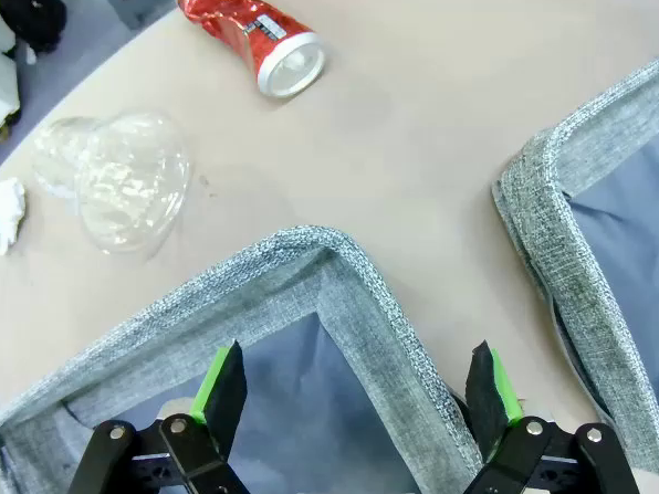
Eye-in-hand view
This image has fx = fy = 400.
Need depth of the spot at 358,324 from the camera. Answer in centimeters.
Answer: Roughly 21.5 centimeters.
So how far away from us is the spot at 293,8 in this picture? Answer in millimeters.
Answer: Roughly 274 millimeters.
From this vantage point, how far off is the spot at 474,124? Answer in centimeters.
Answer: Roughly 23.8 centimeters.
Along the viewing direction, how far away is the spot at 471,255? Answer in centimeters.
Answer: Roughly 22.8 centimeters.
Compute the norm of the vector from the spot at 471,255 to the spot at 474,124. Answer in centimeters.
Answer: Roughly 8.5 centimeters.
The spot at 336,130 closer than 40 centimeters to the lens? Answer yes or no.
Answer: Yes.
